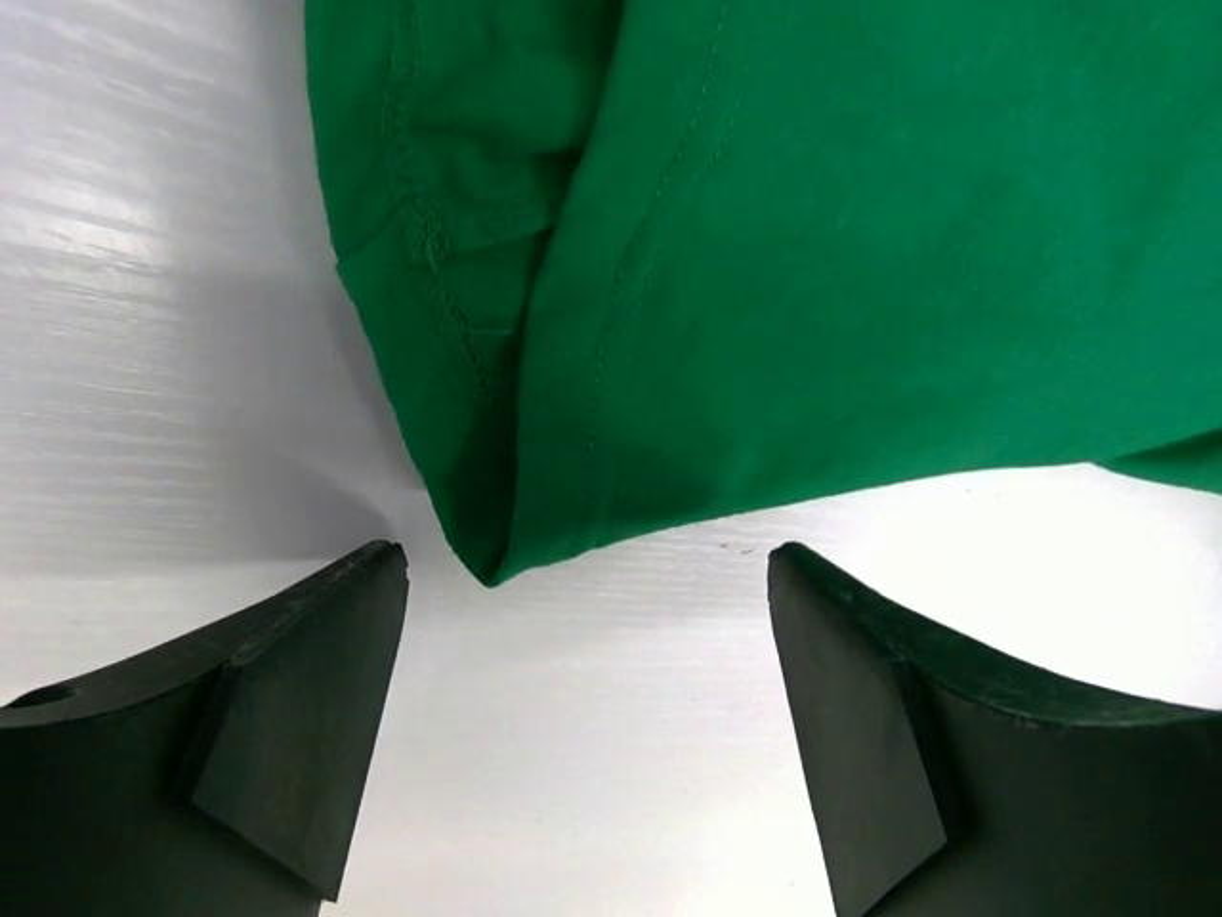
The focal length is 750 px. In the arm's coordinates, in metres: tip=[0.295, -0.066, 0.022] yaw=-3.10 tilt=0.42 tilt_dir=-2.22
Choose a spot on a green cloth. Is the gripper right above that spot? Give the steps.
Green cloth: pixel (690, 258)
Spot straight below the gripper: (583, 542)
Gap right in the picture ~ 0.019 m
Gap up in the picture ~ 0.056 m
Picture right, in the arm's axes = (cos(yaw), sin(yaw)) = (cos(-3.10), sin(-3.10)) = (-0.999, -0.042)
Picture up, in the arm's axes = (-sin(yaw), cos(yaw)) = (0.042, -0.999)
Move = gap right * picture right + gap up * picture up = 0.019 * (-0.999, -0.042) + 0.056 * (0.042, -0.999) = (-0.017, -0.057) m
Goal = tip + move = (0.295, -0.066) + (-0.017, -0.057) = (0.278, -0.123) m
Distance to move = sqrt((-0.017)**2 + (-0.057)**2) = 0.059 m
Lined up (within 0.02 m)? 0.059 >= 0.02, so no
